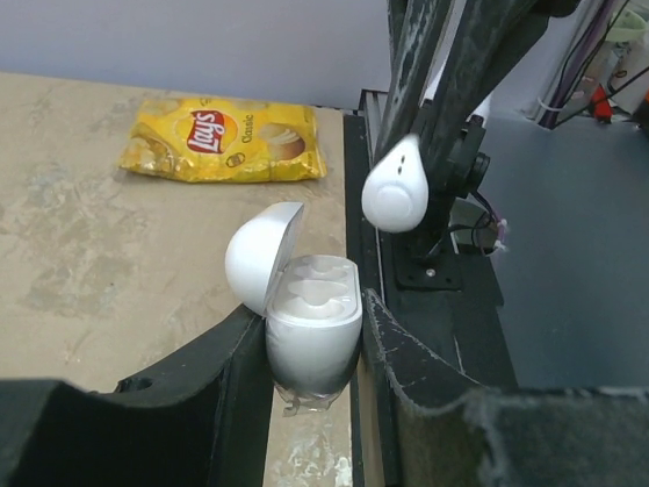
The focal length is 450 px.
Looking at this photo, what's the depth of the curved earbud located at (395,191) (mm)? 105 mm.
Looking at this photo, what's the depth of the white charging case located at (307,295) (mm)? 112 mm.
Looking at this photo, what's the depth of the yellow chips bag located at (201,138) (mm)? 574 mm.
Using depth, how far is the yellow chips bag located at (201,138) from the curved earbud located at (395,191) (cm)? 52 cm.
